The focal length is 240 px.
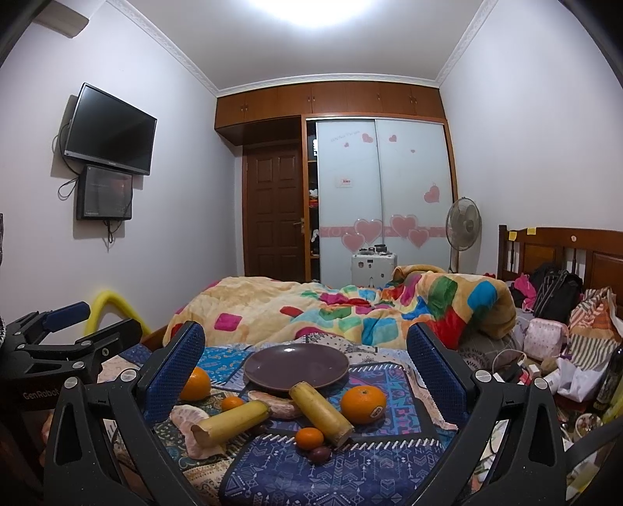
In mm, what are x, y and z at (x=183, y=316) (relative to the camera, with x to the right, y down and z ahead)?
(-474, 227, 839)

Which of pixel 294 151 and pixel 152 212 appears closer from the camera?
pixel 152 212

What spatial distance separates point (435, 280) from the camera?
0.80 meters

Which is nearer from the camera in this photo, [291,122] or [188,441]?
[188,441]

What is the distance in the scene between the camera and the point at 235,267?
9.847 feet

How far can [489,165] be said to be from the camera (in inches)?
53.52

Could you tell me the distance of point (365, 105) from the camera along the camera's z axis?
2.05 meters

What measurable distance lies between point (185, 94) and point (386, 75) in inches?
81.25

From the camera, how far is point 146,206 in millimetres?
1429

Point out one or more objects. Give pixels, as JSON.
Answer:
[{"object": "patterned bedspread", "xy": [312, 471]}]

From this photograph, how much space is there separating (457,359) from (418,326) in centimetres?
2.8

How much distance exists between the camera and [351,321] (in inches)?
30.01

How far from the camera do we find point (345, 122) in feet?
7.04

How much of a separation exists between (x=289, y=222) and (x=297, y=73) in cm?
178.7

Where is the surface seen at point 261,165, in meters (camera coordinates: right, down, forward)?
(-0.553, -1.196, 2.913)

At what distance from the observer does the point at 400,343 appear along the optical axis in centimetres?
62.8

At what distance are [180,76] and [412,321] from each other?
2.52 m

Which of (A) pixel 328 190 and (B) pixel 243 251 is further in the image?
(B) pixel 243 251
